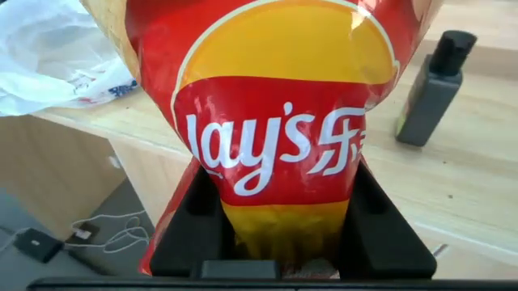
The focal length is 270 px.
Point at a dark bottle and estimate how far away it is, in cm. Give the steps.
Location: (434, 89)
Endpoints: (408, 144), (462, 32)
Size in pixels = √((462 - 408)² + (144 - 32)²) = 124 px
Real size ≈ 13.3 cm
Distance = focal length × real size / size in pixels = 270 × 13.3 / 124 = 29.0 cm
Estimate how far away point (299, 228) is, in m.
0.080
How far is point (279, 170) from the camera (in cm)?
7.1
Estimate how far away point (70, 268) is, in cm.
122.4
